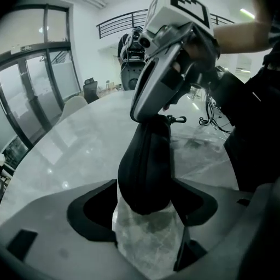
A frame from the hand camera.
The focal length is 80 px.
1. How far away from the viewer does the point at (x=137, y=123) sit in inches?
9.6 inches
2. How much is the distance from the point at (x=205, y=133) to the point at (x=86, y=104) in inches?
33.3 inches
3. Is it the point at (x=128, y=108) or the point at (x=142, y=82) that's closer to the camera?
The point at (x=142, y=82)
4. What distance is the point at (x=86, y=104) from the camera at in inches?
25.0 inches
5. Estimate depth: the point at (x=103, y=89). In inches, please.
116.2 inches
